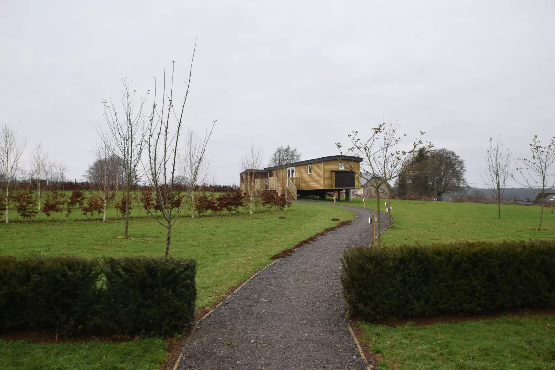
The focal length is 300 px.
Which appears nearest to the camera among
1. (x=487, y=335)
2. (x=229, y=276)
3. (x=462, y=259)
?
(x=487, y=335)

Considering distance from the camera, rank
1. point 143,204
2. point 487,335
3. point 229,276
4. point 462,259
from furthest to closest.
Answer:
point 143,204
point 229,276
point 462,259
point 487,335

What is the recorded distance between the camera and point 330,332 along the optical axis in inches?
191

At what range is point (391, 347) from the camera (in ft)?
14.3

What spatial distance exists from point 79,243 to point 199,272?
6.68 meters

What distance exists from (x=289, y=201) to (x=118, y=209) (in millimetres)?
14193

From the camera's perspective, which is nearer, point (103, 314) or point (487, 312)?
point (103, 314)

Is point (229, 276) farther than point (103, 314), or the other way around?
point (229, 276)

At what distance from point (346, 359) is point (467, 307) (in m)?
2.64

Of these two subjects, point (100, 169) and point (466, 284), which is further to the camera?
point (100, 169)

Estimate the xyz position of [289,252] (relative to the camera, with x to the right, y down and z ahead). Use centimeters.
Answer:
(42, 231, 1043)

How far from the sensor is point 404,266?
537 centimetres

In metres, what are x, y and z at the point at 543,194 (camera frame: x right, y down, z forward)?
(15.19, 0.54, 17.34)

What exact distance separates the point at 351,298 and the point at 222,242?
8164mm

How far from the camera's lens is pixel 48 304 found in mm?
4617

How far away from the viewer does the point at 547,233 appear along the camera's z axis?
14.9 m

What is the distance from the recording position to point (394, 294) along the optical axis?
5219mm

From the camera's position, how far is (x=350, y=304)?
535 cm

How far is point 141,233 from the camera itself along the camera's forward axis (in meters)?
14.7

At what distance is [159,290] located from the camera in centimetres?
466

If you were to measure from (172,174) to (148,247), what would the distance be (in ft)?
21.9

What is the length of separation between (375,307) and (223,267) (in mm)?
4831

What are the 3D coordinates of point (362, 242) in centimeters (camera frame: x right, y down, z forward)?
(346, 234, 1238)
